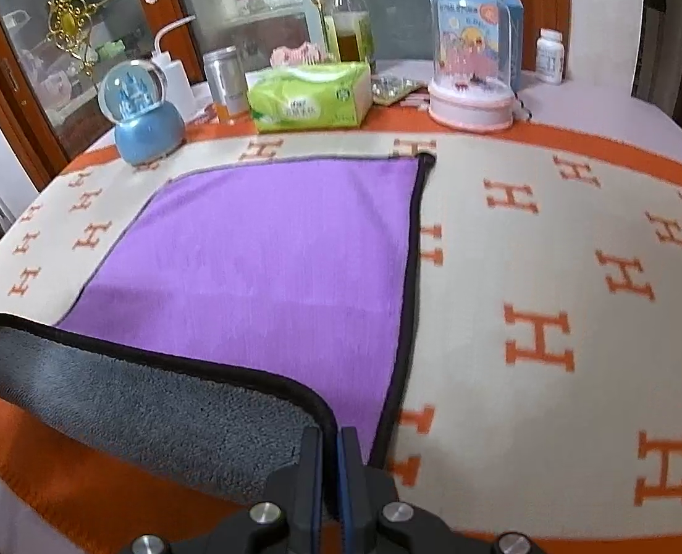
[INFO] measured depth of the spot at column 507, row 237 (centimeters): 27.4
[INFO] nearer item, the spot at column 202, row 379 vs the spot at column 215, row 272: spot at column 202, row 379
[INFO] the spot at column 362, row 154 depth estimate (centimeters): 38.3
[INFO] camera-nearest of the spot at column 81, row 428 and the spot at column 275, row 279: spot at column 81, row 428
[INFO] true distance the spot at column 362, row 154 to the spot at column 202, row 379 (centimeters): 30.7
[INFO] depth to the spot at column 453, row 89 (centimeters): 39.2
